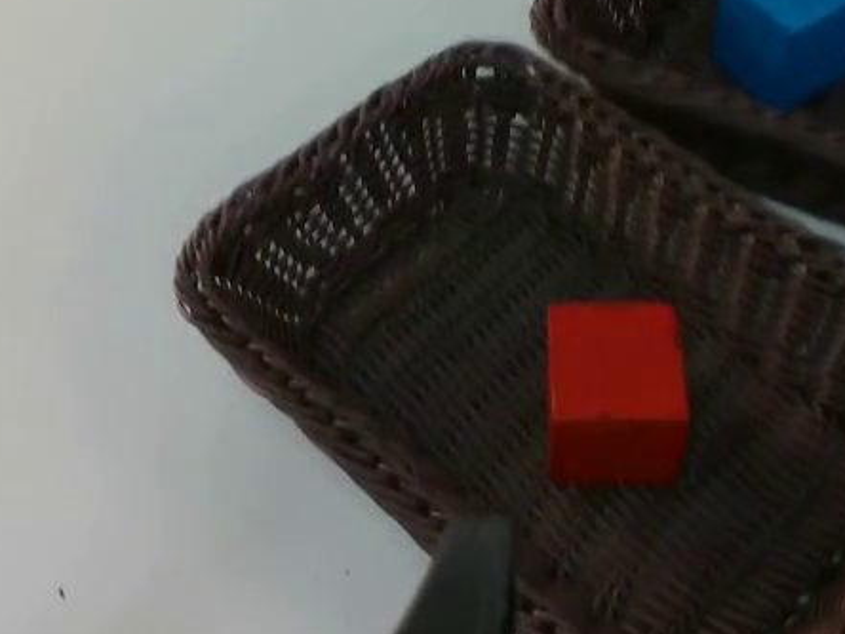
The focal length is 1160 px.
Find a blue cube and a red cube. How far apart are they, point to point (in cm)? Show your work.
Blue cube: at (796, 8), depth ≈ 51.5 cm
Red cube: at (617, 393), depth ≈ 41.1 cm
Difference across the image ≈ 18.4 cm
Depth difference = 51.5 - 41.1 = 10.4 cm
Distance = sqrt(difference across the image^2 + depth difference^2) = sqrt(18.4^2 + 10.4^2) = 21.1 cm
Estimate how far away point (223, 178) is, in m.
0.56
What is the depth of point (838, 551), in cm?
42.6
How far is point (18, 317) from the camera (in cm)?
52.0
